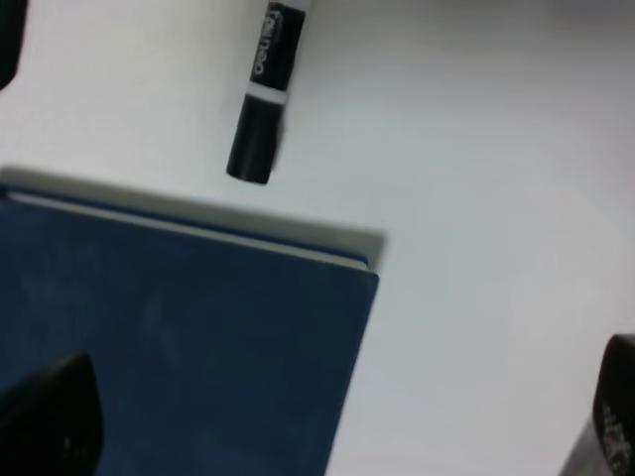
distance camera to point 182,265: 23.1 centimeters
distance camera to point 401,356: 27.2 centimeters
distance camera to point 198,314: 23.8 centimeters
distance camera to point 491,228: 25.9 centimeters
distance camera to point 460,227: 25.7 centimeters
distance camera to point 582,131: 25.0 centimeters
